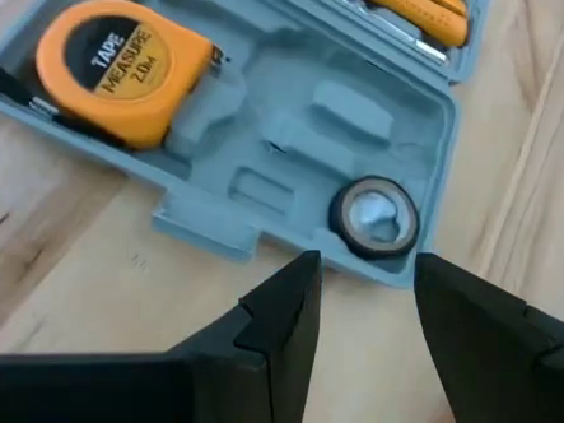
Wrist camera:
Query: Give me the fingertip distance to the tape measure seen at (124,61). (in mm)
Result: 142mm, roughly.
Query: Robot self-check: advance 60mm in gripper direction; still short of the case seen at (322,110)?
Result: yes
Query: Work out how much the end effector should move sideways and vertically to point at the case seen at (322,110). (in mm)
Result: The offset is 19mm left and 24mm up.
